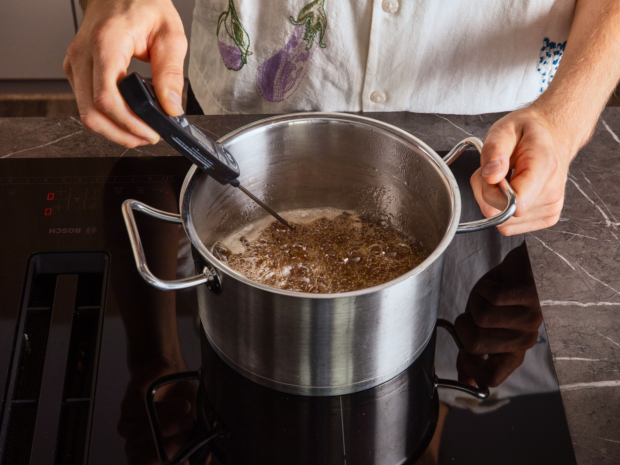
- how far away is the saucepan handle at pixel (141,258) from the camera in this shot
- 64 centimetres
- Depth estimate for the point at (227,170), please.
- 71 centimetres
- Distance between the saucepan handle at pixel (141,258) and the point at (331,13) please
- 45 centimetres
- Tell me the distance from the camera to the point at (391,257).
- 82 centimetres
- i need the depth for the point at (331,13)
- 95 centimetres
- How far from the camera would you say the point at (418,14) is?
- 94 centimetres
